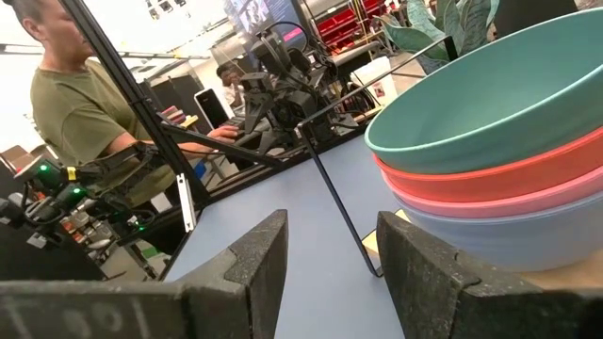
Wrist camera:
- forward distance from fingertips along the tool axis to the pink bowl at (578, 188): 4 cm
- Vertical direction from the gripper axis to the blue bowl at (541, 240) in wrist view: down
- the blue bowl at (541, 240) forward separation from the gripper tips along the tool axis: 5 cm
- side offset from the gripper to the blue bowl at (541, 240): right 12 cm
